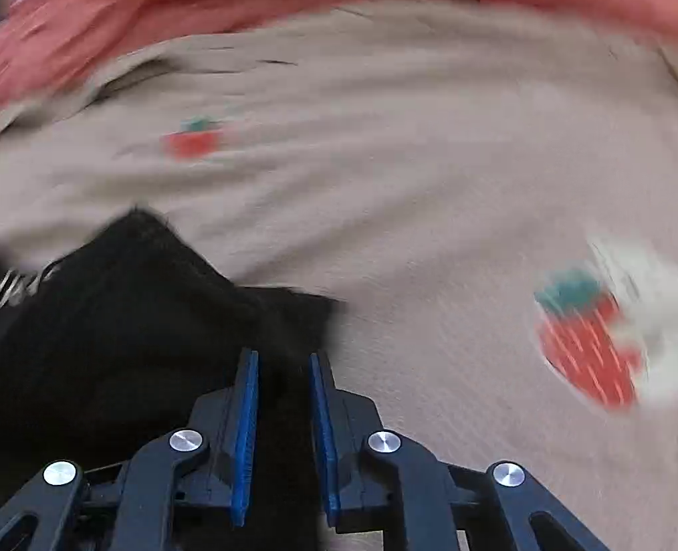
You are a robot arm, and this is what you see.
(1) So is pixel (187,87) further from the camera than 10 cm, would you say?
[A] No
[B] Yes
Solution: B
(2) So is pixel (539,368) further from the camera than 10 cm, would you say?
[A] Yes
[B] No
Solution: A
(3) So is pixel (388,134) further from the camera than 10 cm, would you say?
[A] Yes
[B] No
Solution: A
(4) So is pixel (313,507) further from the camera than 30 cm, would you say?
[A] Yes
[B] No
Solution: B
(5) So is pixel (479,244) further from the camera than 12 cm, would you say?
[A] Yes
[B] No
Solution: A
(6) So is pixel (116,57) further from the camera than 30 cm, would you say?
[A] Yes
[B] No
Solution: A
